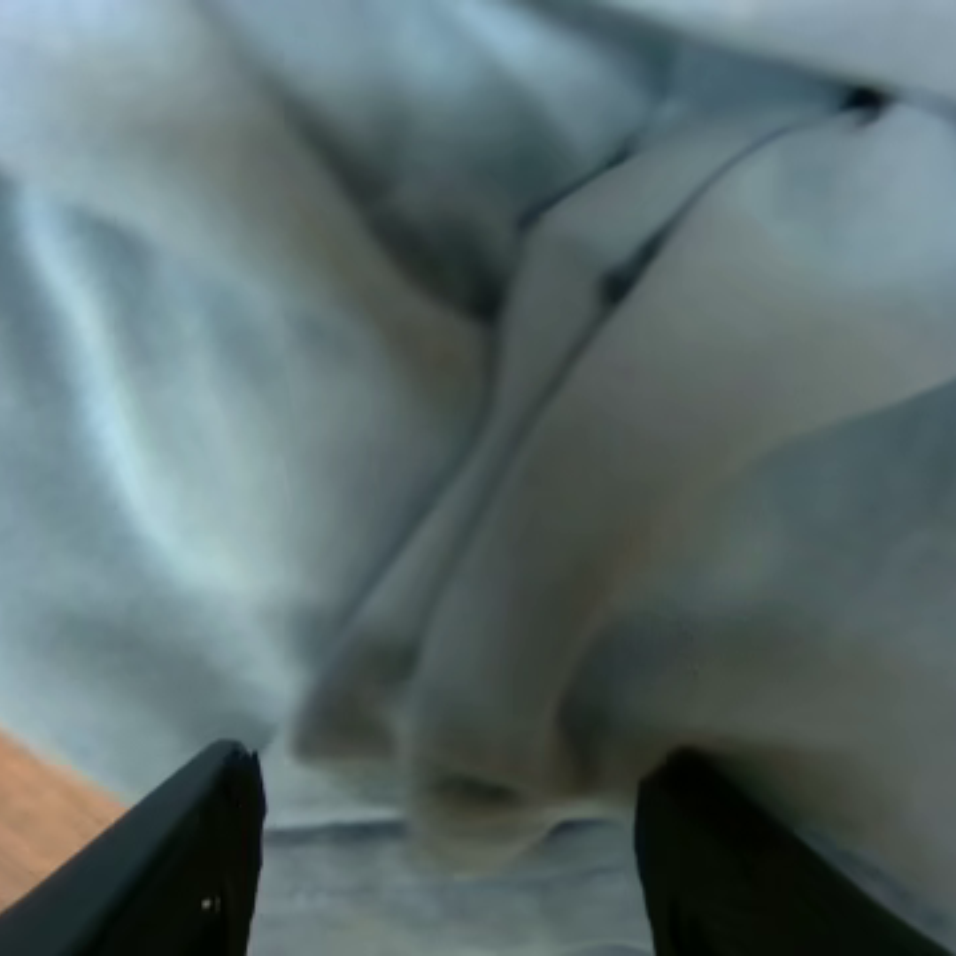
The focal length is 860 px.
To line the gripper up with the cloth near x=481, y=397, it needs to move 4 mm right.
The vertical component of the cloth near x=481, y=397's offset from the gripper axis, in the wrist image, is 38 mm up.
